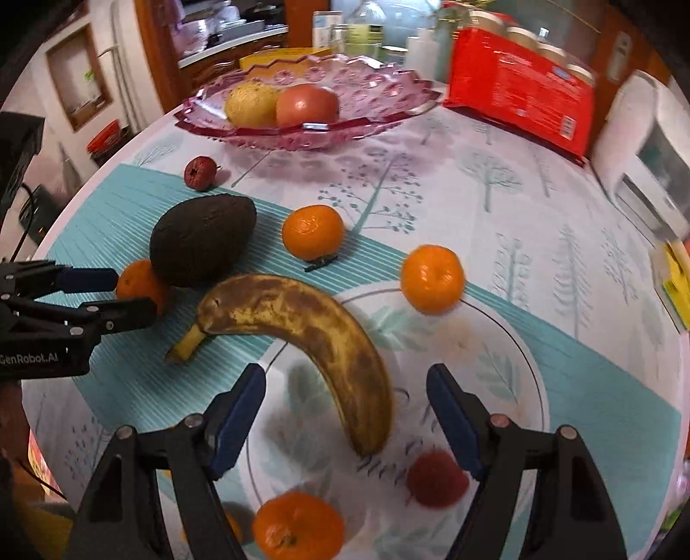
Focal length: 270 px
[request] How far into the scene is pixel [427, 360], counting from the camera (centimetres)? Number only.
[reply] 15.2
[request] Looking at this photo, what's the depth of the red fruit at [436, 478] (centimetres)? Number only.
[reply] 9.9
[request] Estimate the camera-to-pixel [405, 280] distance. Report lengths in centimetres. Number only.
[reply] 15.2
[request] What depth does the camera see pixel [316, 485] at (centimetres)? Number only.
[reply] 11.8
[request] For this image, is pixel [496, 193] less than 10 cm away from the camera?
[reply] No
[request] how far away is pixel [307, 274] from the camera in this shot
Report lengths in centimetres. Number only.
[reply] 17.6
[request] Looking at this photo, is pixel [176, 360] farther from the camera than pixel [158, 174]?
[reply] No
